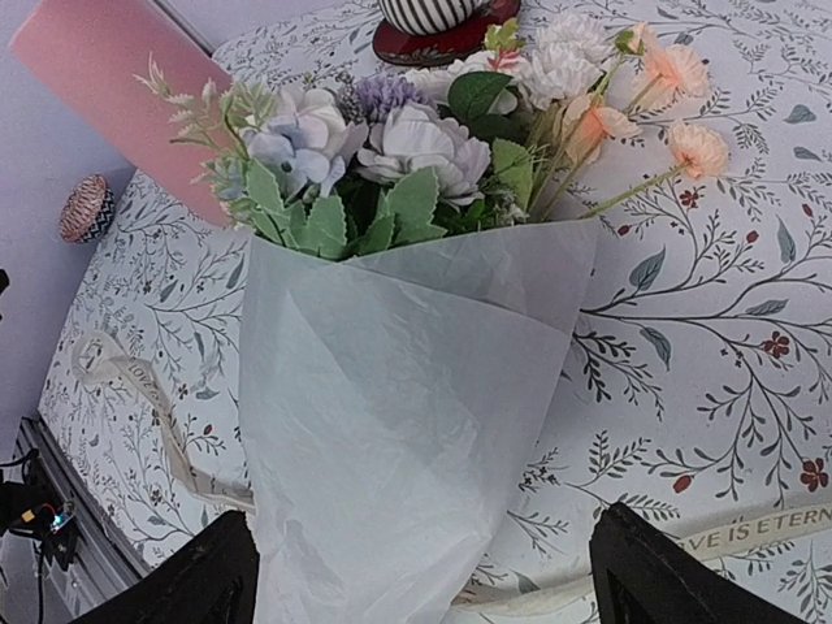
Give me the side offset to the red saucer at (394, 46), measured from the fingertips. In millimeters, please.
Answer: Left by 23 millimeters
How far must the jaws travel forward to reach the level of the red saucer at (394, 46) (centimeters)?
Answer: 40.5 centimeters
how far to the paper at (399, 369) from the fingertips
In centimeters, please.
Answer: 9.5 centimeters
